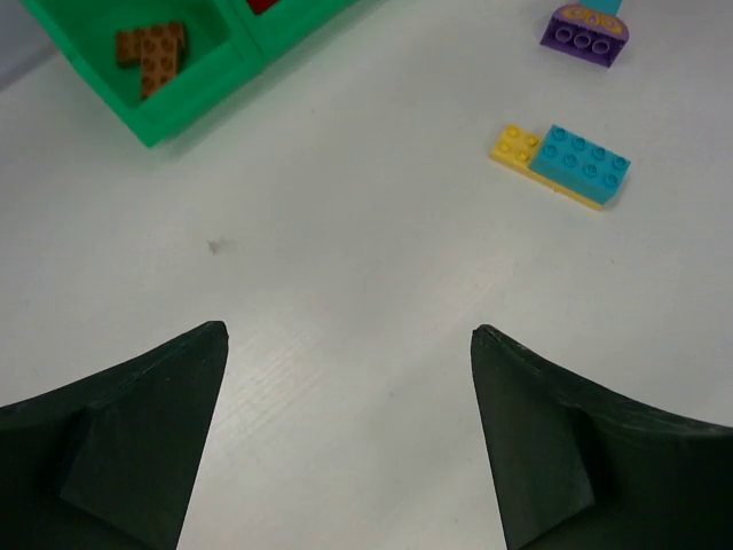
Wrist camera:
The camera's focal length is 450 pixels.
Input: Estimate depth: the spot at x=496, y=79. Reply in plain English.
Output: Measured from the camera, the spot at x=496, y=79 is 38.3 centimetres away.
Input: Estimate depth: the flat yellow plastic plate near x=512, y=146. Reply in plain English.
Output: Measured from the camera, the flat yellow plastic plate near x=512, y=146 is 35.4 centimetres away.
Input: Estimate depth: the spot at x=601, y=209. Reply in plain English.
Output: Measured from the camera, the spot at x=601, y=209 is 34.7 centimetres away.
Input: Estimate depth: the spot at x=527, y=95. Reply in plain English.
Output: Measured from the camera, the spot at x=527, y=95 is 37.7 centimetres away.
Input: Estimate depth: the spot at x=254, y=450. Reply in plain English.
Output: Measured from the camera, the spot at x=254, y=450 is 31.2 centimetres away.
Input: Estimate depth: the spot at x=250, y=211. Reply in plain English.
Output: Measured from the camera, the spot at x=250, y=211 is 36.1 centimetres away.
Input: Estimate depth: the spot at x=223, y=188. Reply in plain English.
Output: From the viewpoint of this photo, the spot at x=223, y=188 is 36.7 centimetres away.
